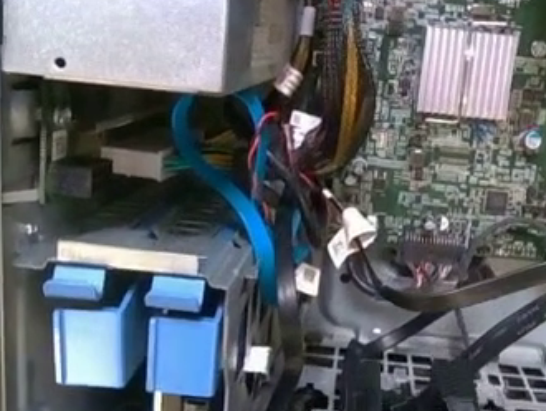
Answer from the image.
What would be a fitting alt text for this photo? The inside of an open computer case with cables, a circuit board and blue drive holders.
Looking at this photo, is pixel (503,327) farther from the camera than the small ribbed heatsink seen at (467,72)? No
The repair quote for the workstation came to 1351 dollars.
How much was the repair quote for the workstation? The repair quote was 1351 dollars.
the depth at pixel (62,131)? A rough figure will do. 22 centimeters
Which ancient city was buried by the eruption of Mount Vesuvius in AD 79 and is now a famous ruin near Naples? The city was Pompeii.
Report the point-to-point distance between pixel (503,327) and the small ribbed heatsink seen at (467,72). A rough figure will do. 15 centimeters
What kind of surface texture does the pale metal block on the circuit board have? It has a ribbed texture made of parallel fins.
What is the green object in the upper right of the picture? It is a circuit board, the computer's motherboard.
